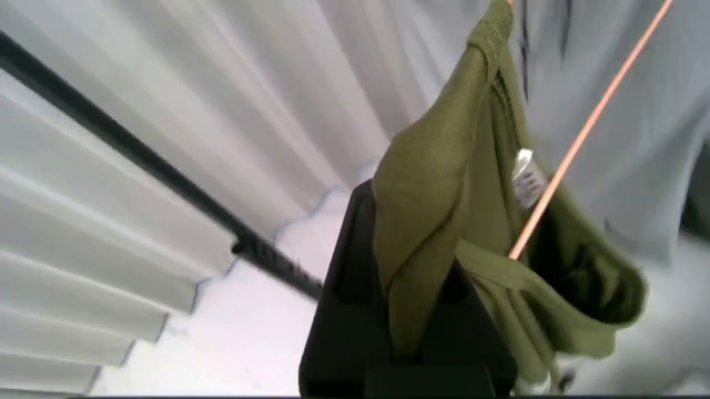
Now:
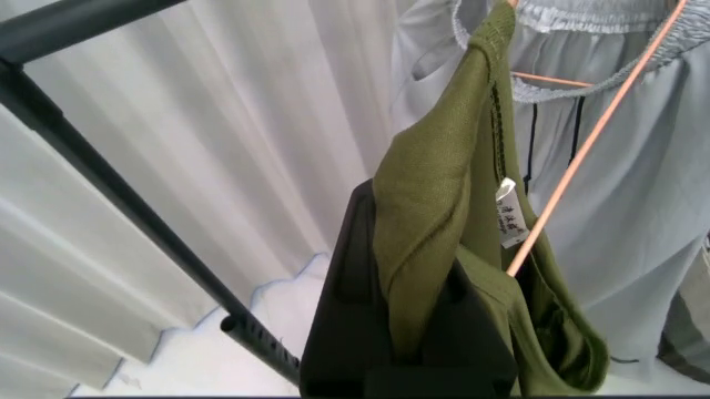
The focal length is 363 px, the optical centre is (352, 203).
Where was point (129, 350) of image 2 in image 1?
[170, 304]
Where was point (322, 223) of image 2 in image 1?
[332, 159]
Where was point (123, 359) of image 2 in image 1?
[168, 313]
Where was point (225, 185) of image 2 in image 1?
[225, 131]
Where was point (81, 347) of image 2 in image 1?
[126, 306]
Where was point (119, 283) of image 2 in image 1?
[145, 242]
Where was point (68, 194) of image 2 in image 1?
[72, 161]
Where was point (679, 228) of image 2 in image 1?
[708, 68]
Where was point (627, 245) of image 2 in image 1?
[647, 104]
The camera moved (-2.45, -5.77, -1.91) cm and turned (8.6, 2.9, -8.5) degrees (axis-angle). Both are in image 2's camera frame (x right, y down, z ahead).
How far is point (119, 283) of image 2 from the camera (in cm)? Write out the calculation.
In image 1: (145, 242)
Lens distortion: small
With the camera's turn undone = (145, 242) rotated by (-8.6, -2.9, 8.5) degrees = (107, 266)
Disparity in y = 266 - 283 = -17 px
Pixels from centre = 266 - 203 = 63 px
Depth = (focal length * move down - pixels from centre * move ahead) / disparity = (363 * (-5.77) - 63 * (-1.91)) / (-17) = (-2094.51 - (-120.33)) / (-17) = -1974.18 / (-17) = 116.1 cm
